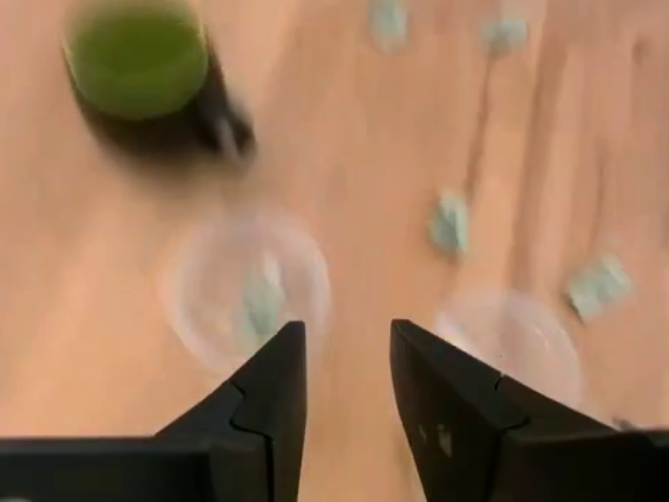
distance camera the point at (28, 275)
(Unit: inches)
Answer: 12.2 inches
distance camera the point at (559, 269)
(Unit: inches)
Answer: 15.0 inches
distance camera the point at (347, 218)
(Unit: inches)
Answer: 14.3 inches
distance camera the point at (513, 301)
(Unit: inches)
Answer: 14.4 inches
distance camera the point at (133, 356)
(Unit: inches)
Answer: 12.1 inches
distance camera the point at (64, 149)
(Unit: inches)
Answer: 13.4 inches
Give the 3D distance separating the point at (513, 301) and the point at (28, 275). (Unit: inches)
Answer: 14.5 inches
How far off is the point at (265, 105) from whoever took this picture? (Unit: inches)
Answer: 15.0 inches
